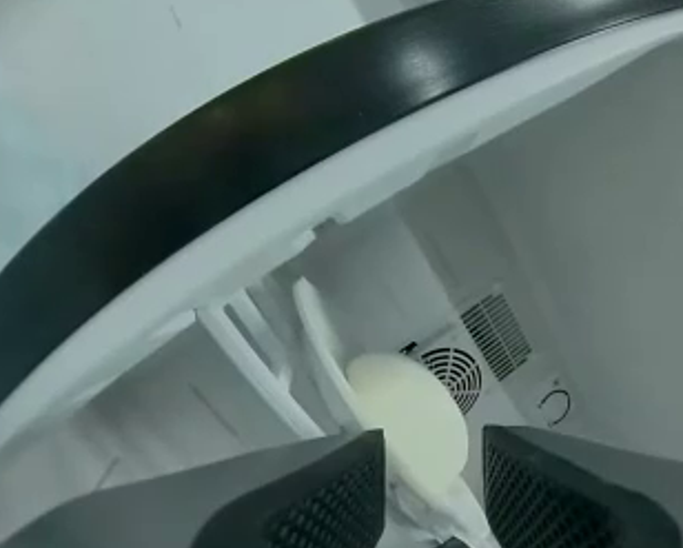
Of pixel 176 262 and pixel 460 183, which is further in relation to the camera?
pixel 460 183

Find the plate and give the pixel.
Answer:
(409, 422)

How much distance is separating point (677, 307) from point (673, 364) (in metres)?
0.058

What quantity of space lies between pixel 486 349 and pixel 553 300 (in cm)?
7.6

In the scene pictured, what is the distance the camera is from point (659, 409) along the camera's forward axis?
179 millimetres

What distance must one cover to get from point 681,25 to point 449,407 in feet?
0.588

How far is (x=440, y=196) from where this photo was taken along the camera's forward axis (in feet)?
0.835

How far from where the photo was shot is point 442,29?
0.054 meters

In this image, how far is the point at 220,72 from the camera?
1.877ft

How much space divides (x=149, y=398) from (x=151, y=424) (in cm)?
2.4

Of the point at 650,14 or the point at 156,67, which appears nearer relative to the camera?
the point at 650,14

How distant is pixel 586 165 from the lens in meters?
0.140

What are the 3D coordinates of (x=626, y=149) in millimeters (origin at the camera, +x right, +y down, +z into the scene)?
(128, -59, 111)

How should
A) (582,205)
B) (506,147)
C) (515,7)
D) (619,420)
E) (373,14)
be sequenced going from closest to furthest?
(515,7)
(582,205)
(506,147)
(619,420)
(373,14)

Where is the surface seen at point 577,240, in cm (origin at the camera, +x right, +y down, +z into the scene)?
(15.4, -2.2, 18.3)

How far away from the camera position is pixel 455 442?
0.448ft

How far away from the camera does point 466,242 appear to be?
0.860 feet

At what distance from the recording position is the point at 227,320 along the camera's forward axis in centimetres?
10.1
